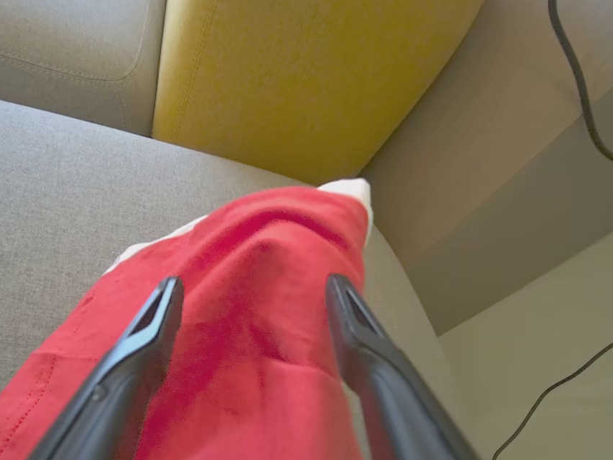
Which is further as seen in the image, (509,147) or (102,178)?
(509,147)

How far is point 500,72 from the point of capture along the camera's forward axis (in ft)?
1.45

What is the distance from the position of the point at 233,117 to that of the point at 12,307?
0.34 meters

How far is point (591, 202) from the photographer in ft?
1.36

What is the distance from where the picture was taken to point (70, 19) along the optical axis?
44.8 centimetres

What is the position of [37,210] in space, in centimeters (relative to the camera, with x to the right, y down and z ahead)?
(-19.2, -1.5, 23.0)

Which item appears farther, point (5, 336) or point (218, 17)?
point (218, 17)

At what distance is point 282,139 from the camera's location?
481 mm

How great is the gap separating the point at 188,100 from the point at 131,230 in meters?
0.25

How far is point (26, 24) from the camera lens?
417mm

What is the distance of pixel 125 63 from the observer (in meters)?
0.47

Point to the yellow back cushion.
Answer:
[305, 61]

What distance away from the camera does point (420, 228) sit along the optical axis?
19.49 inches

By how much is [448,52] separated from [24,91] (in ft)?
1.63

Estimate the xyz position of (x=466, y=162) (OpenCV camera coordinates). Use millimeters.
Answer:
(184, -78, 458)

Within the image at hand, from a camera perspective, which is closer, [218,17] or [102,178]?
[102,178]

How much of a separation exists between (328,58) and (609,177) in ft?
1.02

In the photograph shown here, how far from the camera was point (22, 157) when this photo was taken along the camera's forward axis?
0.853ft
